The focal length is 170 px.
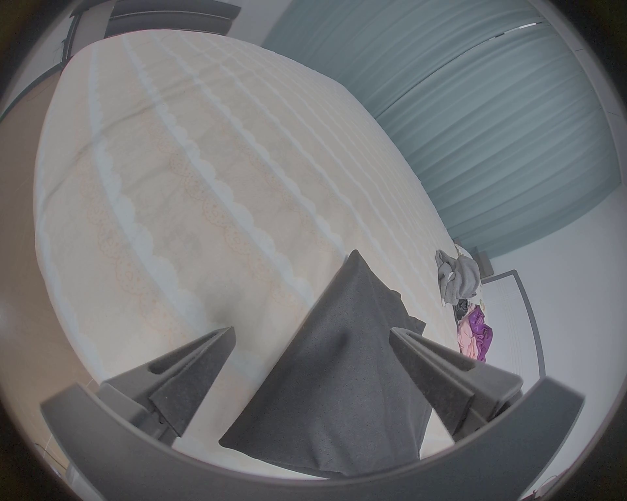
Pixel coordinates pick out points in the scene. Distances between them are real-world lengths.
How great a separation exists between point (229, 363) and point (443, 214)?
180.5 cm

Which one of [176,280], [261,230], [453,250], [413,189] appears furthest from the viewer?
[453,250]

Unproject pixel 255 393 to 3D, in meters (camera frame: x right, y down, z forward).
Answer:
(-0.039, 0.098, 0.091)

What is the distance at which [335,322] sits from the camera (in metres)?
0.133

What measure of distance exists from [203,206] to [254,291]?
79 mm

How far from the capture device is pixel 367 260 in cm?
22.8

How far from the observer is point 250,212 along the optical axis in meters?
0.143

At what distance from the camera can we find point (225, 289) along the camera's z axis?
109 millimetres

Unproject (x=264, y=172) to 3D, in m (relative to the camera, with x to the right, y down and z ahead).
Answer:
(-0.053, -0.085, 0.170)

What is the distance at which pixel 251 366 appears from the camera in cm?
10.0

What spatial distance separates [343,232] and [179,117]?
23.8cm

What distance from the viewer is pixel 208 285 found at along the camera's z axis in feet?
0.338

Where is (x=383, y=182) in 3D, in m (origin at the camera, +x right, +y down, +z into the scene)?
(0.181, -0.176, 0.400)

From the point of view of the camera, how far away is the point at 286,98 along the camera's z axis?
0.891ft

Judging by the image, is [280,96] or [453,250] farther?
[453,250]

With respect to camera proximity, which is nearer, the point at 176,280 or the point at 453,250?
the point at 176,280

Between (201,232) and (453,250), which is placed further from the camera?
(453,250)

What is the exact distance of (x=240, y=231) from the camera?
13.2cm

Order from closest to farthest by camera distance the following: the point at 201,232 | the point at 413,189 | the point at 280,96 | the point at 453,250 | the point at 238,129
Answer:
the point at 201,232, the point at 238,129, the point at 280,96, the point at 413,189, the point at 453,250

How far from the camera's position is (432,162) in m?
1.133

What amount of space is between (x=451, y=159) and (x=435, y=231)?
936mm

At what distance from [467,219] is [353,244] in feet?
5.585

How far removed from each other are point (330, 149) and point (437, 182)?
1438mm
